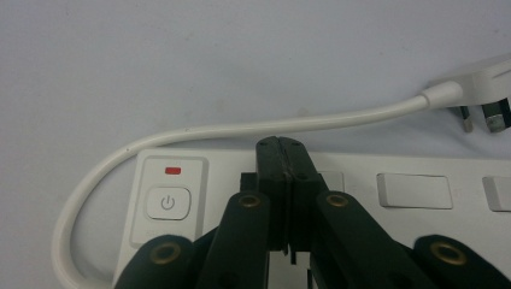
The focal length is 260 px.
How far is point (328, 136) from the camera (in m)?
0.14
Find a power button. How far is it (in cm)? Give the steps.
Position in the image: (168, 202)
Edges: (147, 203), (189, 203)
Apparent span = 189 - 147 = 42 px
True span ≈ 1.8 cm
Distance from the camera = focal length · true span / apparent span = 260 · 1.8 / 42 = 11.1 cm
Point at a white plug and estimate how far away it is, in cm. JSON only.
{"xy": [481, 90], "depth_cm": 11.8}
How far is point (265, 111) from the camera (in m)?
0.15
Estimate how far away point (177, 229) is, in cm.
10.5
